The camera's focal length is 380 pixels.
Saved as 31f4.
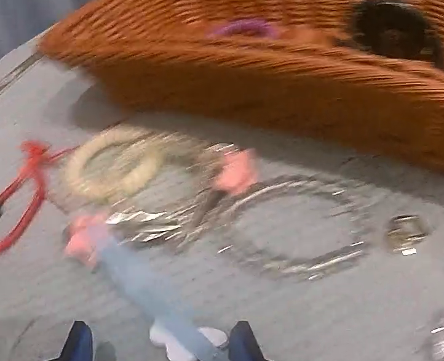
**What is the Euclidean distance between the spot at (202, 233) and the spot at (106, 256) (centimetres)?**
about 4.3 cm

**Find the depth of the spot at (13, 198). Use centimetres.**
about 19.5 cm

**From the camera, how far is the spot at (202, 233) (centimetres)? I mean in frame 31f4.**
about 16.0 cm

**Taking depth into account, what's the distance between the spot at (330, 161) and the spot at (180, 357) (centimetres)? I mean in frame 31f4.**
about 11.7 cm

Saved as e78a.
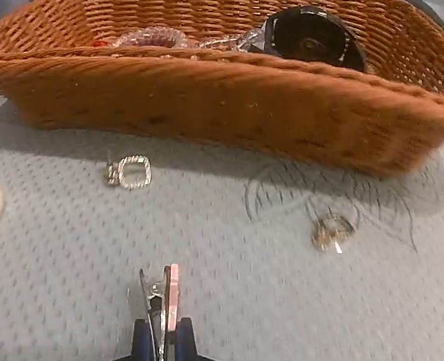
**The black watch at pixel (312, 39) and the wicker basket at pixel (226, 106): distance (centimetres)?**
about 8.9 cm

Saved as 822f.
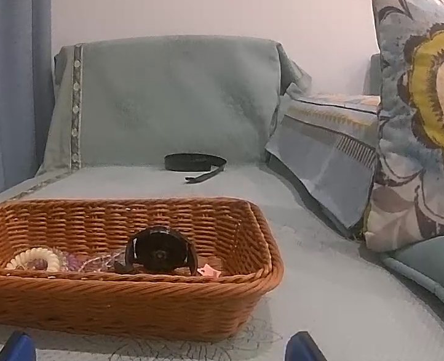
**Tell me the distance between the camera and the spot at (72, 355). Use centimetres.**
about 22.9 cm

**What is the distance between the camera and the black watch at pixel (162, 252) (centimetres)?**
about 31.9 cm

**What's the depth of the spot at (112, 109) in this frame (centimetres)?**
about 121.6 cm

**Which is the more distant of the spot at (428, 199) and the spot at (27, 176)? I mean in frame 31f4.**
the spot at (27, 176)

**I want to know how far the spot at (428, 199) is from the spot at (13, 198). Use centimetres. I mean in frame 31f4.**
about 22.0 cm

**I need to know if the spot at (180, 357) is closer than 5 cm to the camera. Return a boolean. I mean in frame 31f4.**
false

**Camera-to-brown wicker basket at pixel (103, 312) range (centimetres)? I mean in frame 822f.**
about 24.2 cm

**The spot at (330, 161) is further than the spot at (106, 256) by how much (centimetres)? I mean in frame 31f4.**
about 2.7 cm

